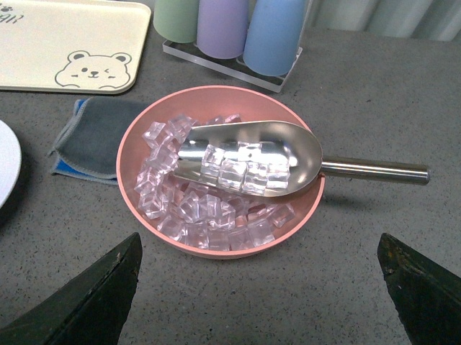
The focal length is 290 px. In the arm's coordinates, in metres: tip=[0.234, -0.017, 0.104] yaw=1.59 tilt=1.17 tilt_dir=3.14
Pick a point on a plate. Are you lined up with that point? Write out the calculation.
Plate: pixel (10, 149)
Going straight down, the gripper lands at: (224, 334)
Gap right in the picture ≈ -0.256 m
Gap up in the picture ≈ 0.180 m
Picture right, in the arm's axes = (cos(yaw), sin(yaw)) = (cos(1.59), sin(1.59)) = (-0.019, 1.000)
Picture up, in the arm's axes = (-sin(yaw), cos(yaw)) = (-1.000, -0.019)
Move = gap right · picture right + gap up · picture up = -0.256 · (-0.019, 1.000) + 0.180 · (-1.000, -0.019) = (-0.175, -0.259) m
Goal = tip + move = (0.234, -0.017) + (-0.175, -0.259) = (0.059, -0.276) m
Length of the move = √((-0.175)² + (-0.259)²) = 0.313 m
Lined up (within 0.02 m)? 0.313 ≥ 0.02, so no
